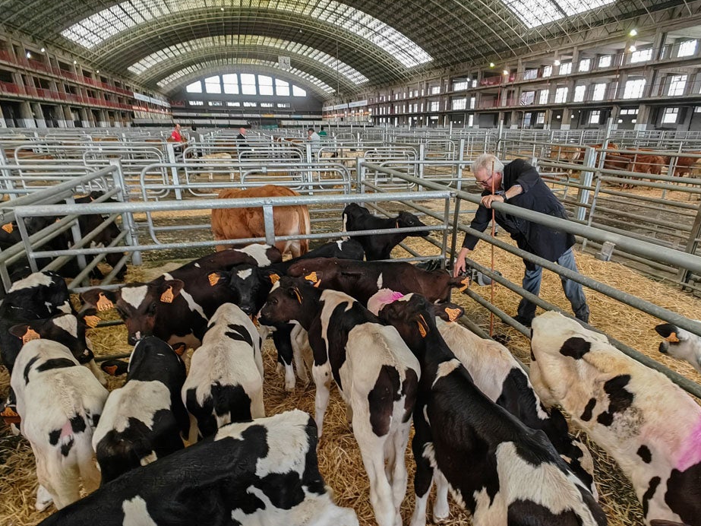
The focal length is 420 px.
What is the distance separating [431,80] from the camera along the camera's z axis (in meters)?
56.8

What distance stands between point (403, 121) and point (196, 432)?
70095 millimetres

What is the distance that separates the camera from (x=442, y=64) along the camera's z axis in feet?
176

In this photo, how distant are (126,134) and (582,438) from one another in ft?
70.0

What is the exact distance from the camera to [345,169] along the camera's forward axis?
7458 millimetres

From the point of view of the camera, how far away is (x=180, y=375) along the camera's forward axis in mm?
2685

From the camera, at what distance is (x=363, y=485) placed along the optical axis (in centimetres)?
262

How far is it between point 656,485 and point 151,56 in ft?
272

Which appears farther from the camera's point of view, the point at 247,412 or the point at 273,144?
the point at 273,144

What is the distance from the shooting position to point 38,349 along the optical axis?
2.73m

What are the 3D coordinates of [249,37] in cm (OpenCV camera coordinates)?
(-1712, -3914, 7568)

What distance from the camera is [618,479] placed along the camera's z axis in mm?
2562

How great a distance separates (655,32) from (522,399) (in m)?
38.1

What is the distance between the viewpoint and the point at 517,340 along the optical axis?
4.20 metres

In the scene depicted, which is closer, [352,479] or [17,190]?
[352,479]

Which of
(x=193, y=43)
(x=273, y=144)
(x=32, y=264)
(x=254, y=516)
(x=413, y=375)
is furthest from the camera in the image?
(x=193, y=43)

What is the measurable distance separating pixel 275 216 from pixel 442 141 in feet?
35.0

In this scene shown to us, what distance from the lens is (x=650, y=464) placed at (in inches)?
74.2

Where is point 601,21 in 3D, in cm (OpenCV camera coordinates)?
(2036, -1936, 3264)

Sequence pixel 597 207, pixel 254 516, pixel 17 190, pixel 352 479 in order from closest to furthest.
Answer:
pixel 254 516
pixel 352 479
pixel 17 190
pixel 597 207

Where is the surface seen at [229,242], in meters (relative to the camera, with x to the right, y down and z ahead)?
(-1.17, -0.20, 4.24)

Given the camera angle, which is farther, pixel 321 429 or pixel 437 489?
pixel 321 429

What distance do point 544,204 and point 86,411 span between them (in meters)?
4.03
